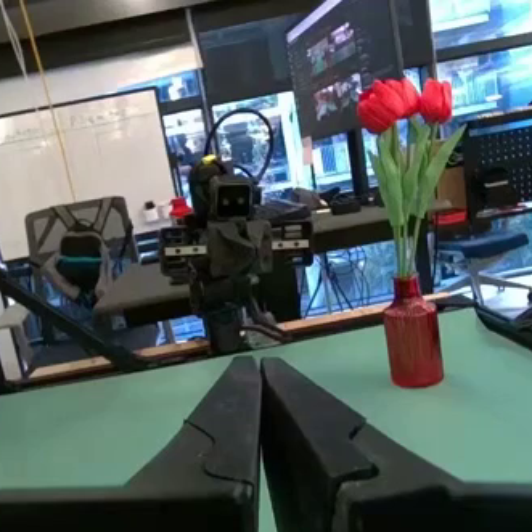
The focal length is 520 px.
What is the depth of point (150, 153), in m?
3.388
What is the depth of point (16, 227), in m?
3.407
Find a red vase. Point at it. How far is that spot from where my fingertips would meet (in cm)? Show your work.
Where the fingertips would meet: pixel (268, 377), depth ≈ 10.9 cm
Red vase: pixel (412, 336), depth ≈ 58.7 cm
Ahead = object depth - fingertip depth = 58.7 - 10.9 = 47.8 cm
Right of the fingertips ≈ 20.8 cm
Down from the fingertips ≈ 3.5 cm
Straight-line distance = √(ahead² + right² + down²) = √(47.8² + 20.8² + 3.5²) = 52.2 cm
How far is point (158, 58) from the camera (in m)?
3.492
